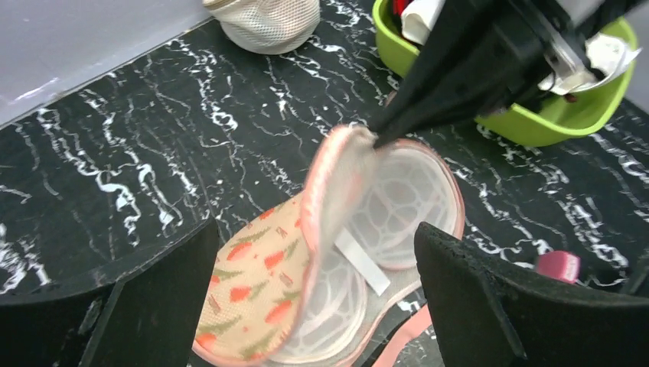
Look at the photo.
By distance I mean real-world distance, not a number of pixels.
| distance the spot at pixel (193, 97) to the spot at pixel (260, 122) | 4 in. |
| the spot at pixel (170, 269) depth (from camera) | 4 in. |
| camera distance difference the spot at pixel (246, 171) vs the spot at pixel (106, 348) | 15 in. |
| the spot at pixel (245, 79) distance to camera | 20 in. |
| the spot at pixel (260, 122) range from camera | 19 in. |
| true distance the spot at pixel (197, 50) to the spot at pixel (106, 348) | 21 in. |
